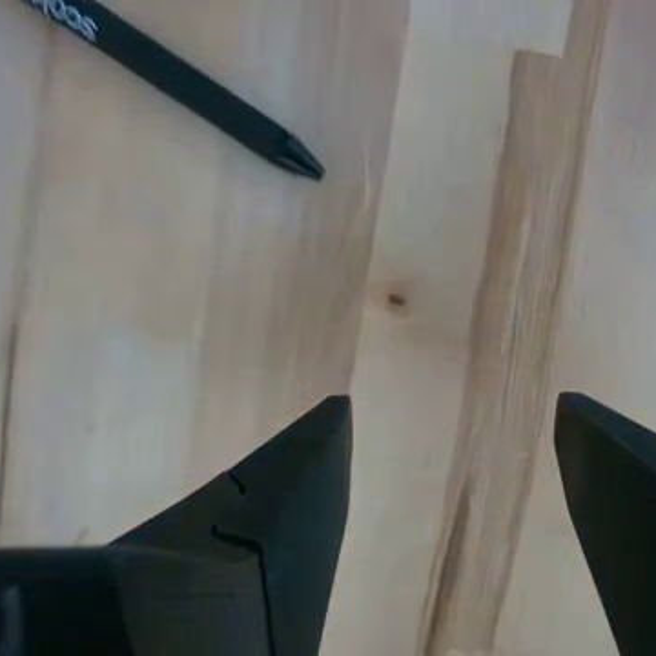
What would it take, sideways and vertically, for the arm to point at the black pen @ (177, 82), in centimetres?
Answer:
The sideways and vertical offset from the gripper's axis to the black pen @ (177, 82) is 7.1 centimeters left and 6.2 centimeters up.
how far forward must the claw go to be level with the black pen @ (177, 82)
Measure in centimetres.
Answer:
To be level with the black pen @ (177, 82), the gripper must still advance 6.9 centimeters.
